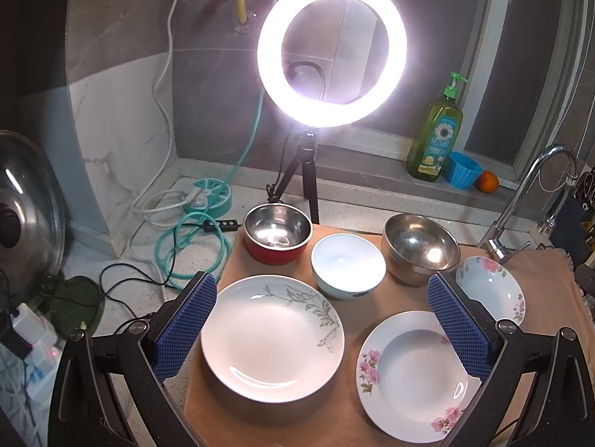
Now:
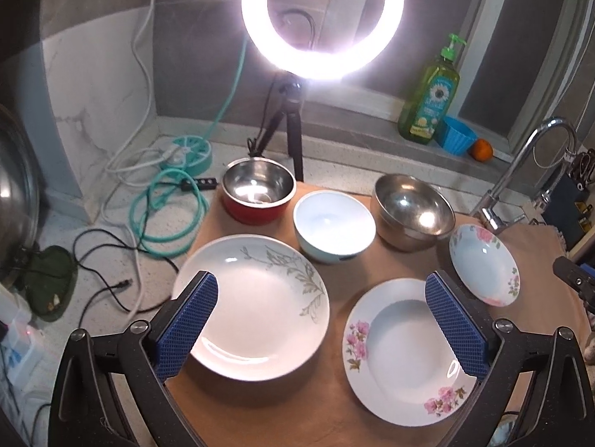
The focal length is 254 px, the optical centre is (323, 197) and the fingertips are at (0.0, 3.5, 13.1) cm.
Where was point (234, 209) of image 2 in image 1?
[256, 251]
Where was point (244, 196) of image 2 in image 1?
[264, 238]
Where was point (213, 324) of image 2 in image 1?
[238, 353]
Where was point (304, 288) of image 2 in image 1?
[321, 321]
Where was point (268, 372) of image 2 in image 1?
[287, 395]
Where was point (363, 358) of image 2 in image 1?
[375, 383]
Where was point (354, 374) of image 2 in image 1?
[367, 397]
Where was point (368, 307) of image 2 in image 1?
[380, 337]
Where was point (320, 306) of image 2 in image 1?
[335, 338]
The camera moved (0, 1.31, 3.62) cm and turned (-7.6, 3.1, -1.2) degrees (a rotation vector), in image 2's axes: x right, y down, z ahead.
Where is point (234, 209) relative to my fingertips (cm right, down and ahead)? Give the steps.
In image 1: (256, 251)
Lens distortion: small
Corrected for the turn = (256, 251) rotated by (7.6, -3.1, 1.2) degrees = (242, 216)
Parallax in x = 242 - 234 = 8 px, too small to triangulate
Estimated depth ≈ 32.8 cm
Right of the camera ≈ -11.9 cm
Down from the camera ≈ 1.6 cm
Offset = (right, down, depth) - fingertips = (-11.9, 1.6, 32.8) - (0.0, 3.5, 13.1) = (-11.9, -1.9, 19.7) cm
Would the fingertips close on that exact spot? no
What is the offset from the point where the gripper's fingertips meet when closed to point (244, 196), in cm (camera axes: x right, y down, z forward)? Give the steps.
In image 1: (264, 238)
Lens distortion: small
Corrected for the turn = (264, 238) rotated by (7.6, -3.1, 1.2) degrees = (250, 203)
Parallax in y = 203 - 196 = 7 px, too small to triangulate
Estimated depth ≈ 36.8 cm
Right of the camera ≈ -11.8 cm
Down from the camera ≈ -0.2 cm
Offset = (right, down, depth) - fingertips = (-11.8, -0.2, 36.8) - (0.0, 3.5, 13.1) = (-11.8, -3.7, 23.7) cm
Would the fingertips close on that exact spot? no
